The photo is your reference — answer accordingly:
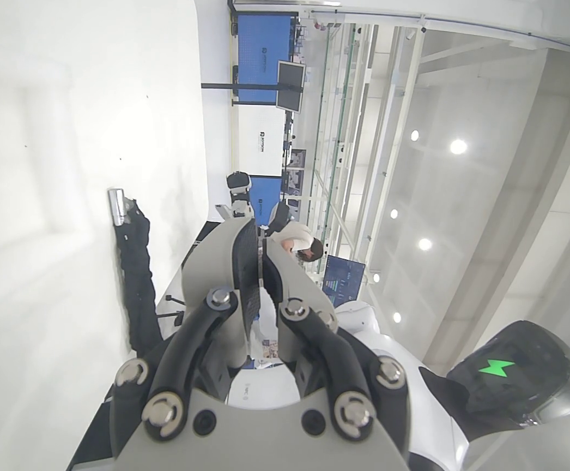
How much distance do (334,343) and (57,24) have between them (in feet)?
1.202

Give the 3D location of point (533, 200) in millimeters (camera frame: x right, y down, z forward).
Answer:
(3351, -472, 3632)

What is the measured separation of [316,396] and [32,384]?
0.310 m

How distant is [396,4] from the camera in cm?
338.3

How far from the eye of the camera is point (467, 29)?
3426 millimetres

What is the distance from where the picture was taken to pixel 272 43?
4.053m

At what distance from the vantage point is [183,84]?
575 millimetres

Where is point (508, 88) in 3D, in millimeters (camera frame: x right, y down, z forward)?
(2958, -1947, 3498)

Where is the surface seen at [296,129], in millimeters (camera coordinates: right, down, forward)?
(231, -2072, 5136)

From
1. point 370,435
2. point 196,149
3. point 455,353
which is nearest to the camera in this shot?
point 370,435

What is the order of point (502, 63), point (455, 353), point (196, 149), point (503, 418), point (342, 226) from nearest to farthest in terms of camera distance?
1. point (503, 418)
2. point (196, 149)
3. point (502, 63)
4. point (455, 353)
5. point (342, 226)

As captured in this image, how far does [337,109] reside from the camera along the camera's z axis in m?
4.979

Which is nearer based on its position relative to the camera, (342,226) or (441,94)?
(441,94)

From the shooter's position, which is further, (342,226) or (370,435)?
(342,226)

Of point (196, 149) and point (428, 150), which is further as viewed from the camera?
point (428, 150)

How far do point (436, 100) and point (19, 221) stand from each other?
17.787 ft

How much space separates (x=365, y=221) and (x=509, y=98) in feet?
9.002

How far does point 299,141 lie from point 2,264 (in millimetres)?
5459

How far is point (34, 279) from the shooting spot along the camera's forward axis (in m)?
0.216

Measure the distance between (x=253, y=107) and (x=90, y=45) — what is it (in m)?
4.377

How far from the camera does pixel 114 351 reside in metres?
0.354

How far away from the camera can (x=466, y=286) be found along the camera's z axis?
3.992m

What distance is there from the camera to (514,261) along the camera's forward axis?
379.6cm
